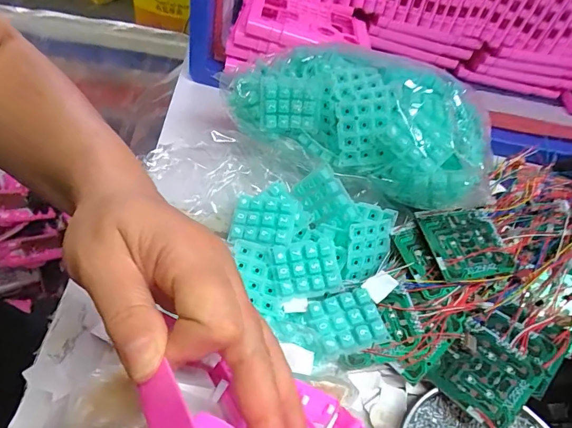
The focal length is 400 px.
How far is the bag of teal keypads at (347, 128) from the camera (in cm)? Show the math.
Opposite edges: (222, 77), (487, 201)
Real size ≈ 30.0 cm
Size in the image = √((487 − 222)² + (201 − 77)²) = 293 px
Depth = focal length × real size / size in the image = 400 × 30.0 / 293 = 41.0 cm
